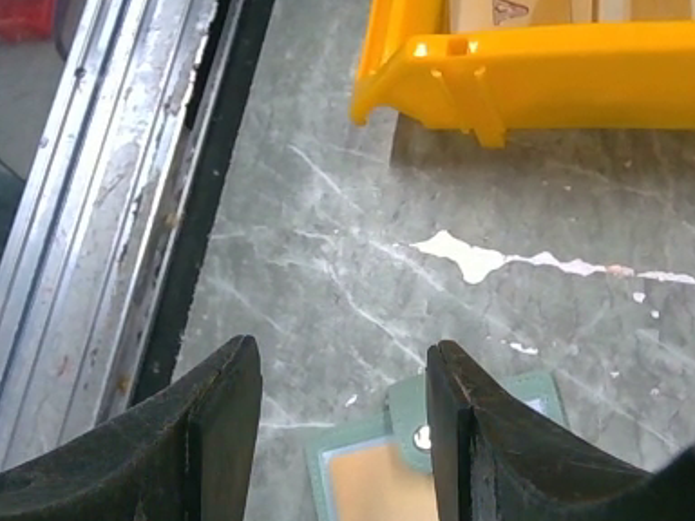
> How far back from the lens is the point at (20, 160) (centimetres)? Say it as you would aloud.
forty-seven centimetres
> Tell me the distance from the camera to the point at (388, 312). Give it in centimetres. Say it as you would aloud.
thirty centimetres
> Work out whether the point at (225, 73) or the point at (605, 342) is the more distant one.
the point at (225, 73)
> Compare the depth of the point at (534, 37) and the point at (328, 483); which is closer to the camera?
the point at (534, 37)
> What's the camera's distance to the point at (391, 44) (centimetres)? Say it as you would aloud.
twenty-eight centimetres
